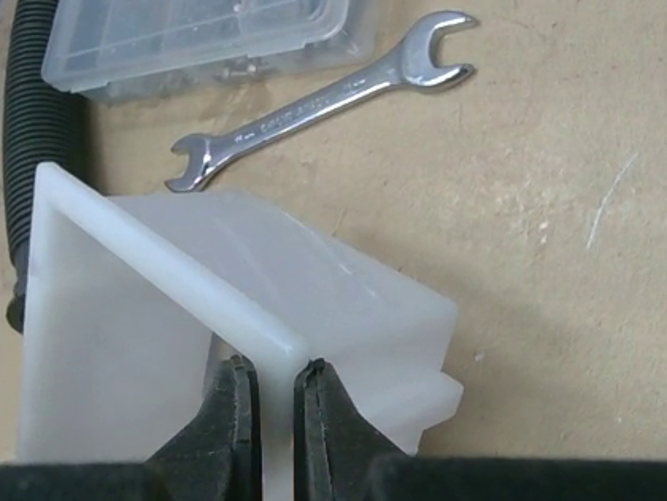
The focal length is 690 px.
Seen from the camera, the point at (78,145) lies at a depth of 15.6 inches.
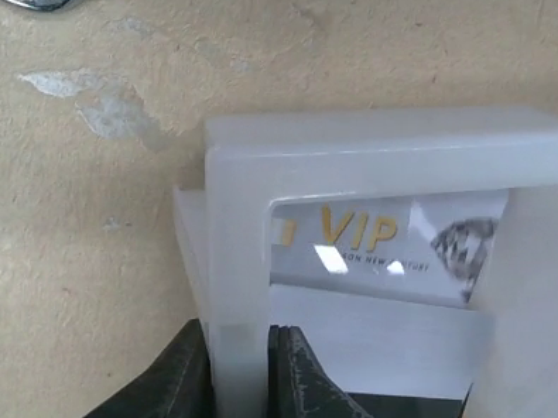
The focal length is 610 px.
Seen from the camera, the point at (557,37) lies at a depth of 7.8 inches.
